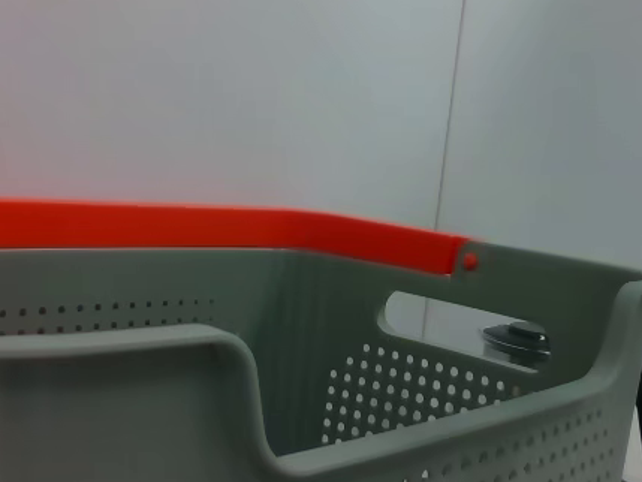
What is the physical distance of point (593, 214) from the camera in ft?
2.866

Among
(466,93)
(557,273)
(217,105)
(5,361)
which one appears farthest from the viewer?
(466,93)

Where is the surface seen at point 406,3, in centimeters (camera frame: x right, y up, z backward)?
(6.0, 16.6, -64.0)

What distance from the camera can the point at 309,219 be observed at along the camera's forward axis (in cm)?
55.4

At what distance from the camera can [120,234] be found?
48.0cm

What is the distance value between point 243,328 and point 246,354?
0.345 meters

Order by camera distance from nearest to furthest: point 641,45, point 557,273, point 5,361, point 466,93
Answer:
point 5,361, point 557,273, point 466,93, point 641,45

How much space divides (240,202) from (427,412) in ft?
0.554

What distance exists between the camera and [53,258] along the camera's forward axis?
45.4 cm

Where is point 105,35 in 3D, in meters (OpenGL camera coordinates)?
(-0.110, 0.106, -0.479)

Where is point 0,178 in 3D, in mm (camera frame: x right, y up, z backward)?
(-153, 30, -450)

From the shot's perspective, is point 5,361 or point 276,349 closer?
point 5,361

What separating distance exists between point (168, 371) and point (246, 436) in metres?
0.029

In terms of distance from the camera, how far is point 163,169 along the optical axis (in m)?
0.515

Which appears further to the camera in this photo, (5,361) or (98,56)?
(98,56)

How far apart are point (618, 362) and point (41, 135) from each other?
0.295 metres

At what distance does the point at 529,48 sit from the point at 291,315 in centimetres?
34.5

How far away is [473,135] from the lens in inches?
28.25

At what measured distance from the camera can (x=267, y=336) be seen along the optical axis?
0.553 meters

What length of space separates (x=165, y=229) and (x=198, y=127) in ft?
0.220

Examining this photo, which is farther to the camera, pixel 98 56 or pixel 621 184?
pixel 621 184

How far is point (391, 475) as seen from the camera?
25.7 centimetres

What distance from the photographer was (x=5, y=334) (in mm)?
442
